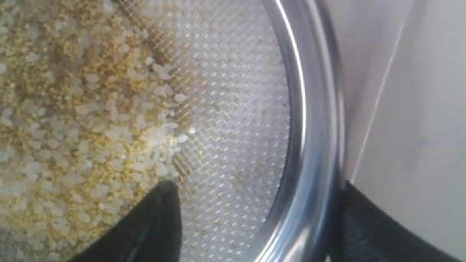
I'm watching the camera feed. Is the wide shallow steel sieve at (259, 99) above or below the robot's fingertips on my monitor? above
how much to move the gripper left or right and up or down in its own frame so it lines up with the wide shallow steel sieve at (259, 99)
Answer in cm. right 0.4 cm / up 2.9 cm
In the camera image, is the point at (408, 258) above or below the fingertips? below
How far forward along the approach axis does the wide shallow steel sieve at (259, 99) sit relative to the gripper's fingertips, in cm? ~2.6 cm
